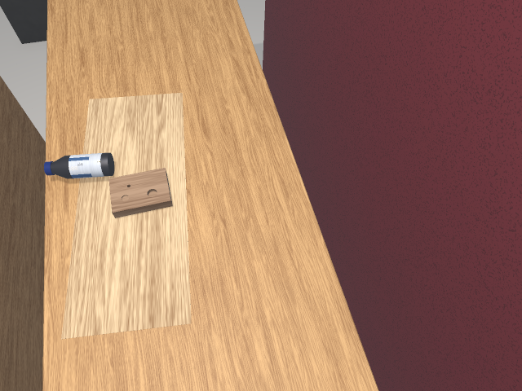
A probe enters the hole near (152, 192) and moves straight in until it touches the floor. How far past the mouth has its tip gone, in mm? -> 9
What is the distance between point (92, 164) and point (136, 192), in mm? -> 113
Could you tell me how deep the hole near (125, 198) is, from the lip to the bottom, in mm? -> 3
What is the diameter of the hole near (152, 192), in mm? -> 21
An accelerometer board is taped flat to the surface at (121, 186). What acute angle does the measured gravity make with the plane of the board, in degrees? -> 90
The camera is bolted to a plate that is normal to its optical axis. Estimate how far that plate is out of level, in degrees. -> 31
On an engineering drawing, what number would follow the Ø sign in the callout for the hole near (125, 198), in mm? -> 15
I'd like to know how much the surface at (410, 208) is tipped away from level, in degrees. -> 90
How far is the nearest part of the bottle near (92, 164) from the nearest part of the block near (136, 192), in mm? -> 10
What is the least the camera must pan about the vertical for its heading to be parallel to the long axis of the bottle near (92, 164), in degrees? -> 81
